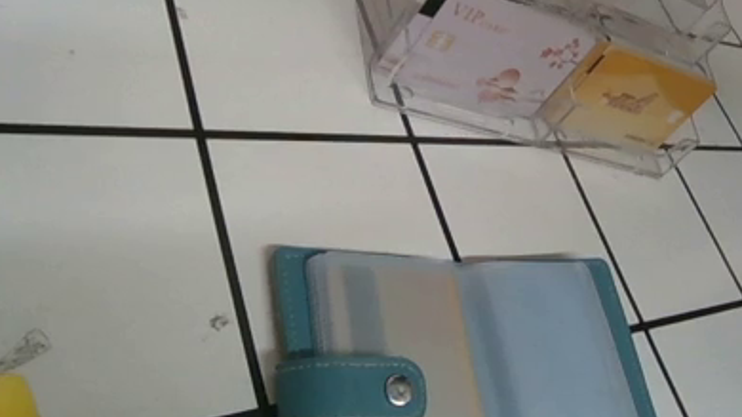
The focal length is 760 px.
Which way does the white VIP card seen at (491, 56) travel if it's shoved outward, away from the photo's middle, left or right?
right
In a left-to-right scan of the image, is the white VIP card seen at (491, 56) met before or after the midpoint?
after
